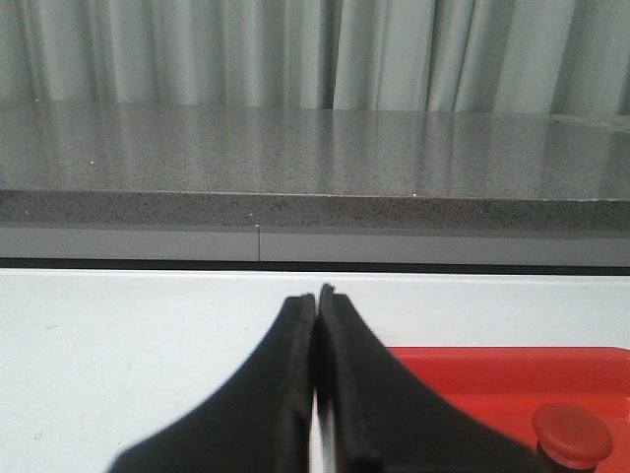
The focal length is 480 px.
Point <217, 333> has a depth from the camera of 17.8in.
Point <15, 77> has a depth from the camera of 43.8in.
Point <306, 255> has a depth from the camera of 22.7in.
